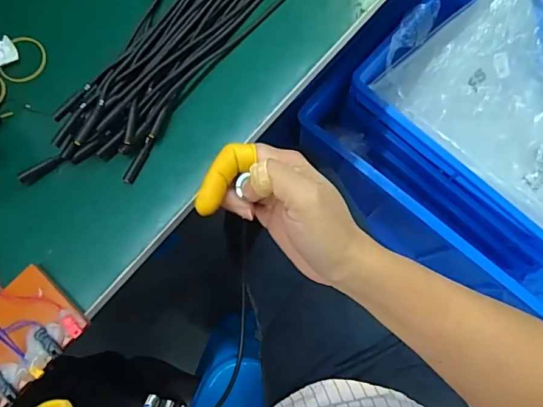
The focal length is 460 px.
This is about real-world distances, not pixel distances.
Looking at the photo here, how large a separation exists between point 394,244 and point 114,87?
651mm

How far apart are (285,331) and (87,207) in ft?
0.905

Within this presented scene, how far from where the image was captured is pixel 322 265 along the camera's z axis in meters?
0.325

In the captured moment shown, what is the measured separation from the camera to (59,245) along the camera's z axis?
39.6 cm

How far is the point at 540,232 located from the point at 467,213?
138 millimetres

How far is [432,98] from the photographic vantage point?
2.378 ft

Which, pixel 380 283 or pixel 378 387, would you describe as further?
pixel 378 387

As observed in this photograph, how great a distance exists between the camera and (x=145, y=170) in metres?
0.413

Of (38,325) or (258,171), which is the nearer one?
(258,171)

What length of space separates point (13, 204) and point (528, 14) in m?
0.726

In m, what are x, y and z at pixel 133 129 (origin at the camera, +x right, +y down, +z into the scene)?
(-0.121, -0.064, 0.402)

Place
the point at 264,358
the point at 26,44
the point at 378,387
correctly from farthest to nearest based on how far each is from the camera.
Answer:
the point at 264,358
the point at 378,387
the point at 26,44

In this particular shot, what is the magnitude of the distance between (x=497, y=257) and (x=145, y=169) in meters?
0.654

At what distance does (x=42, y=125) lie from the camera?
0.437 metres

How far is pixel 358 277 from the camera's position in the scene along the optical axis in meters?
0.324

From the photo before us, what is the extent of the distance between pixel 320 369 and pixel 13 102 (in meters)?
0.418

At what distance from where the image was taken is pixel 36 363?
1.184ft

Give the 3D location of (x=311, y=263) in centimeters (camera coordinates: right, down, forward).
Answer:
(2.9, 4.3, 32.9)

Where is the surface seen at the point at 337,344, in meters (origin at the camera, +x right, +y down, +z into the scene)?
(0.075, 0.159, 0.517)

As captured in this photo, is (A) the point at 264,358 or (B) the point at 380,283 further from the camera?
(A) the point at 264,358

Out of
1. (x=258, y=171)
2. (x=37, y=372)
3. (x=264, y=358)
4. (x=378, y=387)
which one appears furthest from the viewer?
(x=264, y=358)

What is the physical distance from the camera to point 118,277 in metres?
0.390

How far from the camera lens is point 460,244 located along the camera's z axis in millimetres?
705
